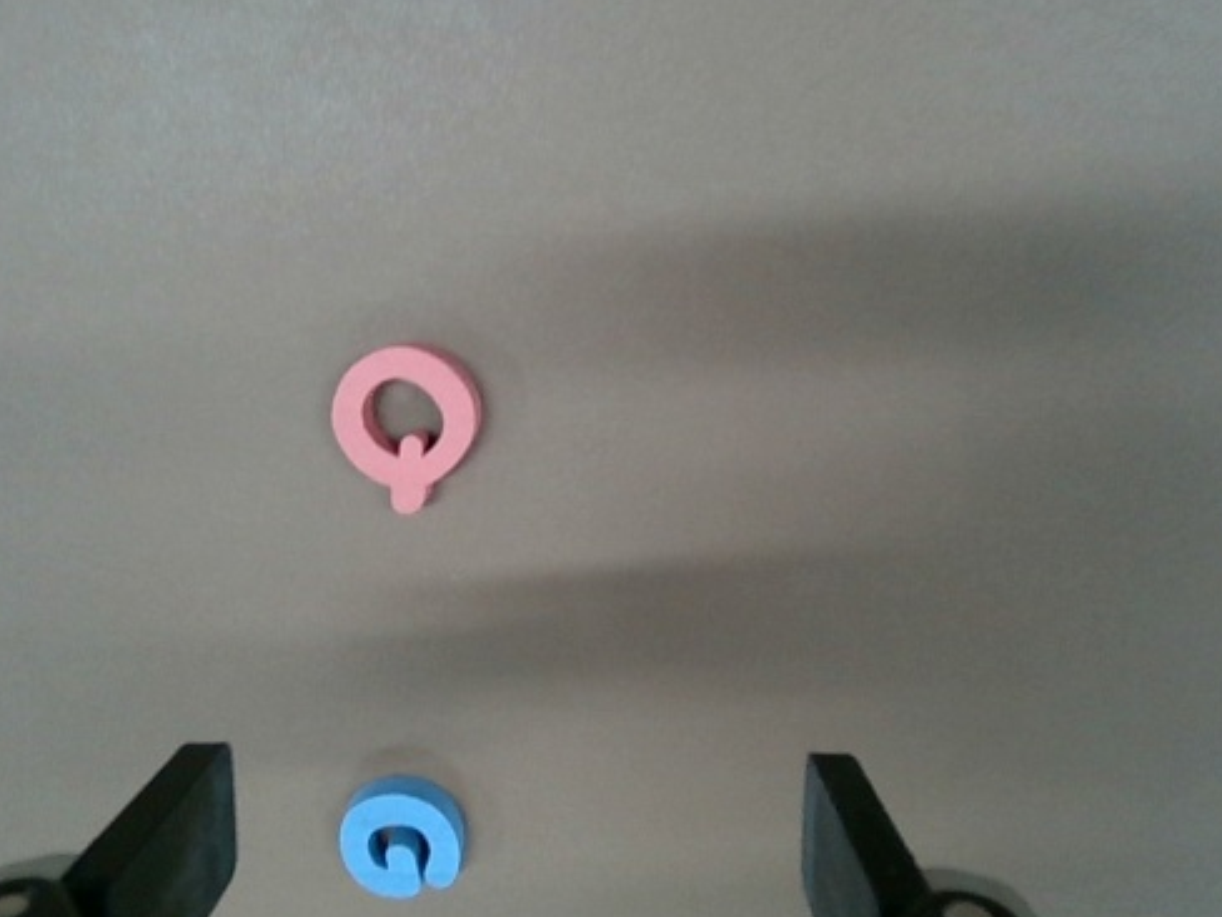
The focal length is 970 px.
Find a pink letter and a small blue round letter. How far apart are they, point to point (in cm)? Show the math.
Pink letter: pixel (409, 422), depth ≈ 22.7 cm
Small blue round letter: pixel (399, 843), depth ≈ 25.2 cm
Difference in the image plane ≈ 11.0 cm
Depth difference = 25.2 - 22.7 = 2.5 cm
Total distance = sqrt(difference in the image plane^2 + depth difference^2) = sqrt(11.0^2 + 2.5^2) = 11.3 cm
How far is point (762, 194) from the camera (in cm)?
21.0
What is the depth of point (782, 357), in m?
0.22
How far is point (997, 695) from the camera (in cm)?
23.8
